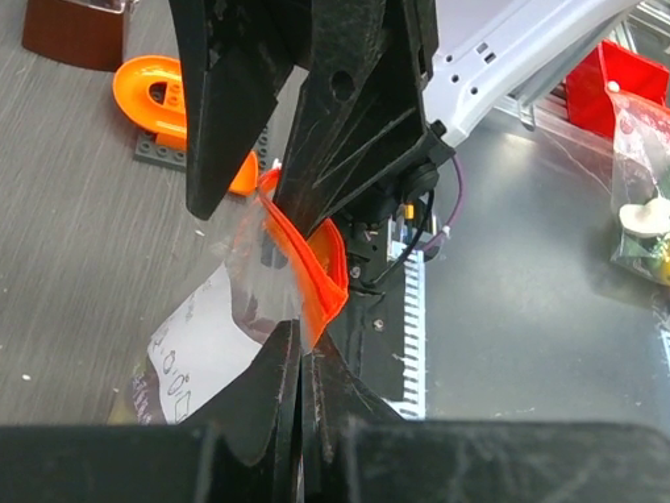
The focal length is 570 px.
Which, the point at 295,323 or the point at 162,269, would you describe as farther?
the point at 162,269

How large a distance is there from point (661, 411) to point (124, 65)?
68.2 centimetres

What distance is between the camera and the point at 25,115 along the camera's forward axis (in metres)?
0.49

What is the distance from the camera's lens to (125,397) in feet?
1.37

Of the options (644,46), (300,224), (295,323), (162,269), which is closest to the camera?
(295,323)

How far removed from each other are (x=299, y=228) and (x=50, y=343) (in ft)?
0.97

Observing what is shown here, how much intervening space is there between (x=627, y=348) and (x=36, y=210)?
645 mm

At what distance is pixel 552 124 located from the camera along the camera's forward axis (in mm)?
851

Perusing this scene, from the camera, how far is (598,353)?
654 mm

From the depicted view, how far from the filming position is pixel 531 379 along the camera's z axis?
59.1cm

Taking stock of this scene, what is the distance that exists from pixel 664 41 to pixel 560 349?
2.916 ft

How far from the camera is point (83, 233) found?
46.4cm

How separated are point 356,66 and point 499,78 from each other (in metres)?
0.32

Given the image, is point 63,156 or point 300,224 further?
point 63,156

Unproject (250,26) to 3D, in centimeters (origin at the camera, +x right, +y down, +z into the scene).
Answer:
(-3.1, -8.1, 20.6)

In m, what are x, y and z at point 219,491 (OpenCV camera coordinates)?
(-0.008, 0.017, 0.039)

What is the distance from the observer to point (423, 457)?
3.3 centimetres

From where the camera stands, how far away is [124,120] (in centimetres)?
53.7

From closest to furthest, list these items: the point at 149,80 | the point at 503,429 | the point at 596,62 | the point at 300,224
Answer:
1. the point at 503,429
2. the point at 300,224
3. the point at 149,80
4. the point at 596,62

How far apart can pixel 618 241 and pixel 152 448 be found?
79.8 centimetres

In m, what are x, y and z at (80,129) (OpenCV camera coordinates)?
(-0.233, -0.112, 0.511)

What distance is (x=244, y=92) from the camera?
218 mm

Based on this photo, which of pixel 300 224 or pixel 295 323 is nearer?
pixel 295 323
